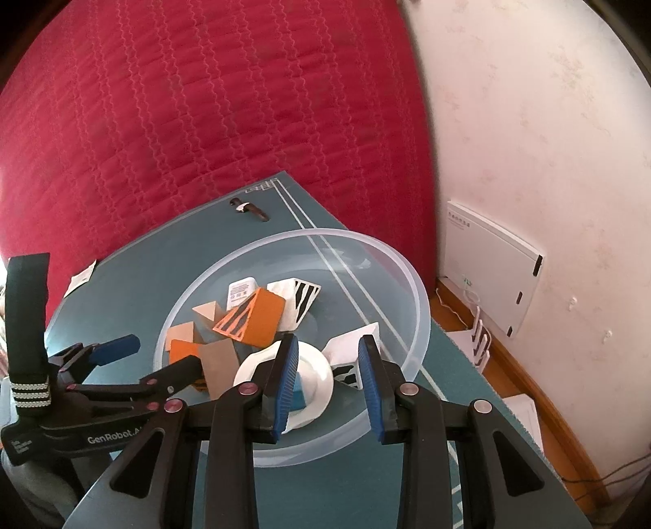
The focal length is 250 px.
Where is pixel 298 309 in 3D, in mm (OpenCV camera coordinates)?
(-21, 26, 194)

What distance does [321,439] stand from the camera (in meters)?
0.105

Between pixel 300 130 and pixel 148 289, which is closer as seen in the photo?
pixel 148 289

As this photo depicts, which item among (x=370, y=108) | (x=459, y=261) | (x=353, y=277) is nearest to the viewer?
(x=353, y=277)

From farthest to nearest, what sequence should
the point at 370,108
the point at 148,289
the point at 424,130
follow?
1. the point at 424,130
2. the point at 370,108
3. the point at 148,289

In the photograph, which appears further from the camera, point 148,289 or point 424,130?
point 424,130

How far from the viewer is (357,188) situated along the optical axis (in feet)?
2.286

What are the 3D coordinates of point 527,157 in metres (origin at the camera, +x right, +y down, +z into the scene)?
(0.475, -0.279, 0.399)

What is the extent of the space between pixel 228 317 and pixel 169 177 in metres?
0.554

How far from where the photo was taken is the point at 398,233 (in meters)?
0.829

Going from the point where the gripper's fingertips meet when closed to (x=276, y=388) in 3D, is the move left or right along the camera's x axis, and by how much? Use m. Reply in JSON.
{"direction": "left", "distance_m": 0.018}

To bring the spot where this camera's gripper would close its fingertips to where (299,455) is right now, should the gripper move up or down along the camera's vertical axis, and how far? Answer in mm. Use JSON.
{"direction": "down", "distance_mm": 51}

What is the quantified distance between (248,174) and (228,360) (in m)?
0.552

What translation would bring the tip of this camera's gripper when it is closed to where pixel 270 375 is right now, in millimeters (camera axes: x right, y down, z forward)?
(-22, 1, -42)

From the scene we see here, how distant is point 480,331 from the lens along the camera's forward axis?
2.578ft

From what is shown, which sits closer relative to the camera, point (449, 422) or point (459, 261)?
point (449, 422)

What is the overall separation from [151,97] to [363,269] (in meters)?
0.656

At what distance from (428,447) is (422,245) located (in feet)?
3.042

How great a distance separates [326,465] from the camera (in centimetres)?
11.9

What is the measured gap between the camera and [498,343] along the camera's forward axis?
0.723 m

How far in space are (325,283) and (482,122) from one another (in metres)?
0.630

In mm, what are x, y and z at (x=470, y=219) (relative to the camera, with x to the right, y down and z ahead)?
(458, -178, 690)

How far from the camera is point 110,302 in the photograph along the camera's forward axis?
33.0 centimetres

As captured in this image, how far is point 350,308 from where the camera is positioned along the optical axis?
214 mm

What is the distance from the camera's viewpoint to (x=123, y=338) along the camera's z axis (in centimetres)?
17.6

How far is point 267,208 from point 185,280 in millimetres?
203

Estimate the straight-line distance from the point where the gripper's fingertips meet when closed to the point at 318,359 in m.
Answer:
0.029
